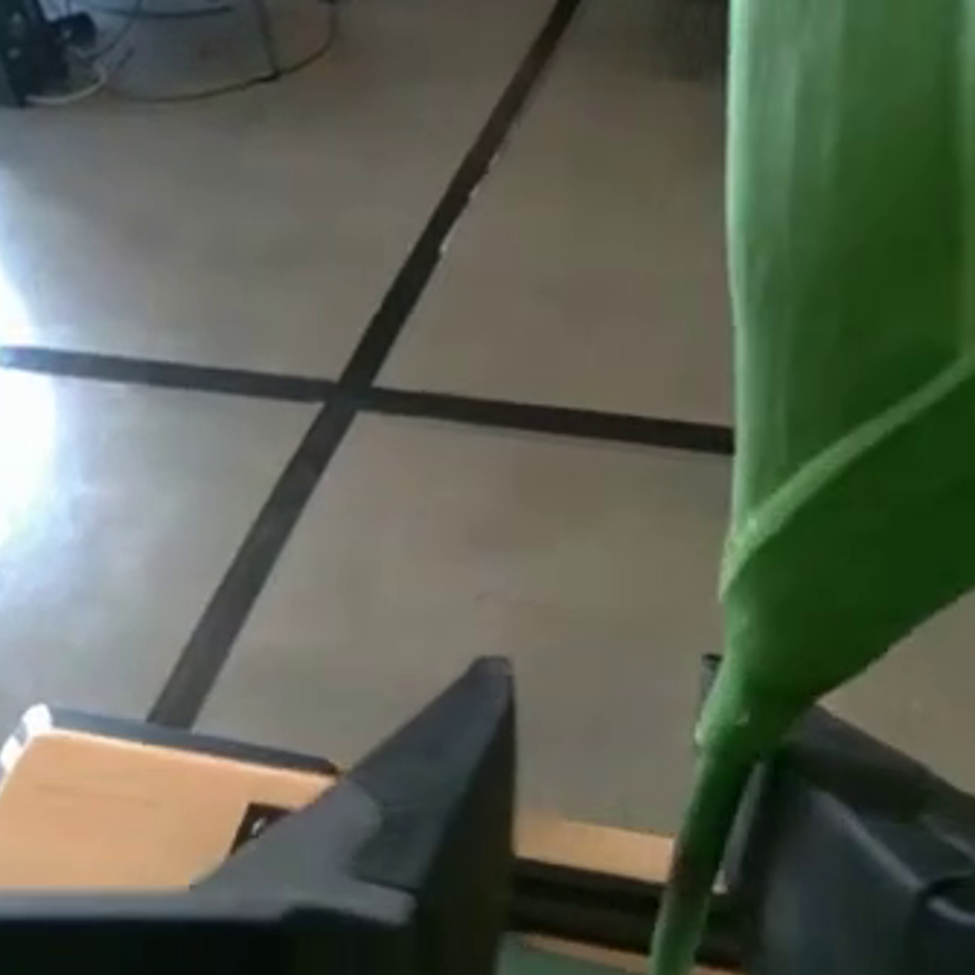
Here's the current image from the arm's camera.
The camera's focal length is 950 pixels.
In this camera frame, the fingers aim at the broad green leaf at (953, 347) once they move up.
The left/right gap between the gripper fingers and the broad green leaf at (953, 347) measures 0.02 m right.
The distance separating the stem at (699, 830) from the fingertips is 0.02 m.
